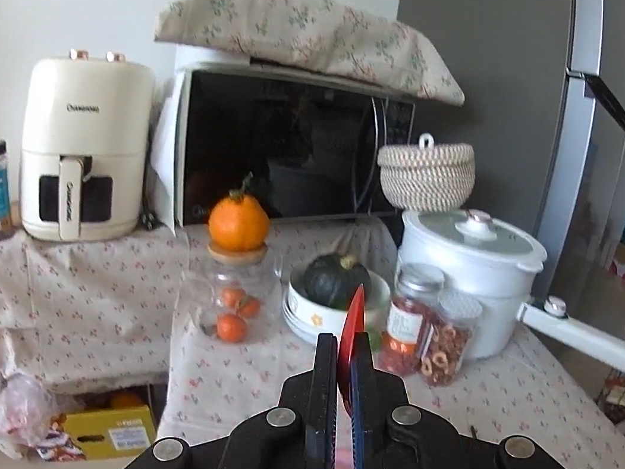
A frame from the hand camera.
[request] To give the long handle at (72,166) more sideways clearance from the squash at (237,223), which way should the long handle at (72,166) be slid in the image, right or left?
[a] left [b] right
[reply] [a] left
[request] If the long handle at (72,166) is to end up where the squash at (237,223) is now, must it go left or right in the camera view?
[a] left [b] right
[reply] [b] right
